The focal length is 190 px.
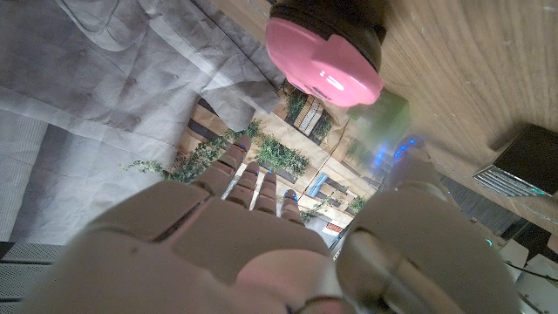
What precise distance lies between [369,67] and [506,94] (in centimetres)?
12.1

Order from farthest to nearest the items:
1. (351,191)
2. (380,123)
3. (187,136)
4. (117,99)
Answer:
(351,191)
(187,136)
(117,99)
(380,123)

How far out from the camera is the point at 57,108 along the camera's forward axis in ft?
1.575

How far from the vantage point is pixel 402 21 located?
15.3 centimetres

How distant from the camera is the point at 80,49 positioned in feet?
1.492

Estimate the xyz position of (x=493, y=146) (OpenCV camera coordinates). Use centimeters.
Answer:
(28.6, -2.1, 26.2)

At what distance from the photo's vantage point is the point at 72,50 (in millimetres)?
451

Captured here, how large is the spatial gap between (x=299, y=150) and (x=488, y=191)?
23.04 inches

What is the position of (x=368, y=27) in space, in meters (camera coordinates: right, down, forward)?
(0.069, -0.102, 0.156)

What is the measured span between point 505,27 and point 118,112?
0.724 meters

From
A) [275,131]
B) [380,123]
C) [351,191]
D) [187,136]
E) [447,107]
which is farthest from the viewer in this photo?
[351,191]

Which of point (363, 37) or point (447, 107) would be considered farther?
point (447, 107)

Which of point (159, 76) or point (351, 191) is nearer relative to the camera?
point (159, 76)

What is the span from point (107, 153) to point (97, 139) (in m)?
0.044

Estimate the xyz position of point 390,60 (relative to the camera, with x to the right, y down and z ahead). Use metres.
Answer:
(0.122, -0.108, 0.220)

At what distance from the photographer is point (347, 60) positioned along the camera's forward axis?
0.134 meters

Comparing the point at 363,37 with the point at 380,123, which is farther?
the point at 380,123

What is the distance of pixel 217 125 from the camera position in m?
0.647

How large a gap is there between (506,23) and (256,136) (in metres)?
0.627

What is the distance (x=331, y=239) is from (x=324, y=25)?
120.8 centimetres

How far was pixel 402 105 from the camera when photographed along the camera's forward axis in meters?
0.301

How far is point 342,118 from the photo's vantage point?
0.816 metres

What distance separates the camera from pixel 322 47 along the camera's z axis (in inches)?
5.48
